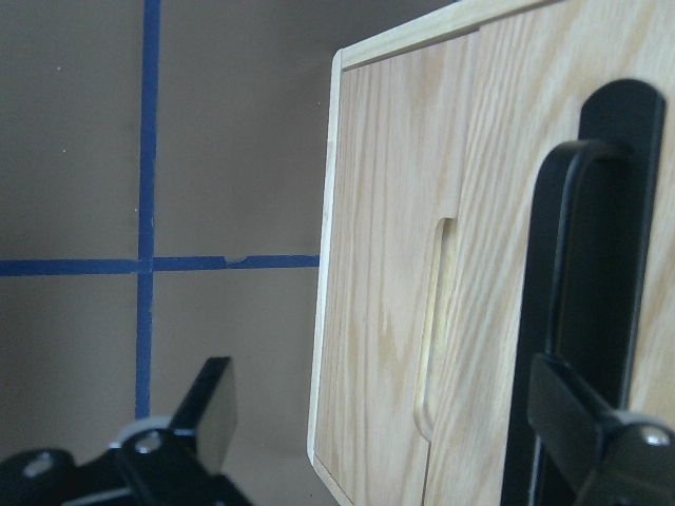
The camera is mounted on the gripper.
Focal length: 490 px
Q1. What distance separates the handle located at (576, 317) from the surface at (421, 270)?
A1. About 11.4 cm.

Q2. how far away is the handle located at (576, 317) from the camera in this shot
A2. About 16.1 cm.

Q3. camera to the surface at (457, 371) distance pls
A3. About 23.6 cm.

